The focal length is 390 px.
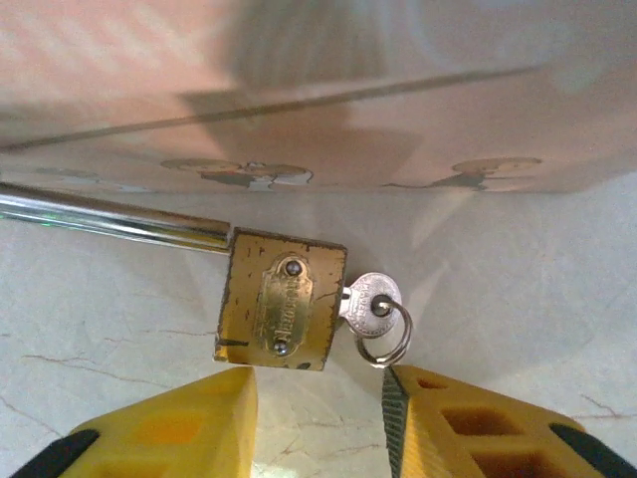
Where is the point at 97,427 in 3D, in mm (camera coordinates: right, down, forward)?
(-37, 32, 65)

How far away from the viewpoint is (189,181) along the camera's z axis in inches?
3.62

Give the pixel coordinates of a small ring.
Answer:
(406, 337)

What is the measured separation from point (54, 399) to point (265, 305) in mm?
79

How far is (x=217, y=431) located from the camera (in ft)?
0.21

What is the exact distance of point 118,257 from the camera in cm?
11.1

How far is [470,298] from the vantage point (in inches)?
3.66

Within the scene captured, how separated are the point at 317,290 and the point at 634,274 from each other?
71mm

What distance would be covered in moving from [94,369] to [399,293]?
3.50 inches

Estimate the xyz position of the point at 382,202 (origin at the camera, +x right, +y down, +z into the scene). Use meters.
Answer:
(0.017, -0.009, 0.098)

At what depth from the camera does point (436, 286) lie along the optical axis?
9.4 centimetres

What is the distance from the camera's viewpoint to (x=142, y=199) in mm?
110

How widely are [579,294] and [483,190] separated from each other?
0.105 ft

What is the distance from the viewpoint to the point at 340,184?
90 mm

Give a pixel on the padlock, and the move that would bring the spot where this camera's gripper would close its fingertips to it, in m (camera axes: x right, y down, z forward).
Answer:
[279, 299], offset (-0.009, -0.022, -0.009)

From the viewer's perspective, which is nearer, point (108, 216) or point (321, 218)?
point (108, 216)

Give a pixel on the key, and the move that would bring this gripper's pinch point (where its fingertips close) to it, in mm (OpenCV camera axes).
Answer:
(367, 298), offset (11, -21, 1)

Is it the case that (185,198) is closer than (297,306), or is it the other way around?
(297,306)

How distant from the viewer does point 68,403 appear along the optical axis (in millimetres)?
112
